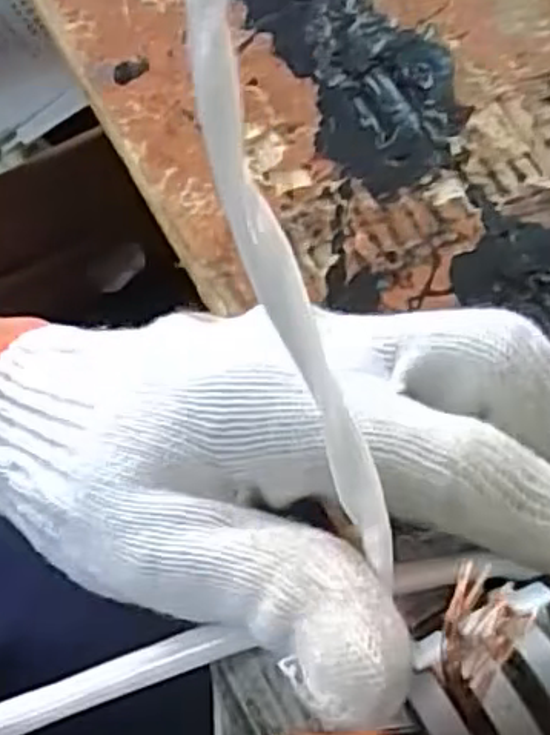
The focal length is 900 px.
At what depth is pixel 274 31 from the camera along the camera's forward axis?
40.7 cm

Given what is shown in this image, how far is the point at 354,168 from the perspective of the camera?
1.274ft

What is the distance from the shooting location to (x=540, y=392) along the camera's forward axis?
20.3 centimetres

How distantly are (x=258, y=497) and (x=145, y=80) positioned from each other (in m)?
0.26

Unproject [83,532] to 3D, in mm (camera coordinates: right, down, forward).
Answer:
(-45, 39, 213)

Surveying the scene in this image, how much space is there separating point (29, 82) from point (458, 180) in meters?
0.67

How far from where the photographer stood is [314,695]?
0.17 m

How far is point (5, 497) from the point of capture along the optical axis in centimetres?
23.2

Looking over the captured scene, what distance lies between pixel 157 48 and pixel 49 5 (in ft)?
0.19

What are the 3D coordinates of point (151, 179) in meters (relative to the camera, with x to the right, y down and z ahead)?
(-0.054, -0.082, 0.387)

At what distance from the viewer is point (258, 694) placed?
8.33 inches

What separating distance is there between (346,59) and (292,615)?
292mm

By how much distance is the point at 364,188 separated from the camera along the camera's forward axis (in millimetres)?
384

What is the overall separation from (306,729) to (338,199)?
0.771ft

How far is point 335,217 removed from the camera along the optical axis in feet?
1.26

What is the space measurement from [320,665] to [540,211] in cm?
26.7

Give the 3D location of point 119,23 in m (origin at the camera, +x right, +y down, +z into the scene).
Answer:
(-0.072, -0.158, 0.406)

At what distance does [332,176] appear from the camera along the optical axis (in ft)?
1.27
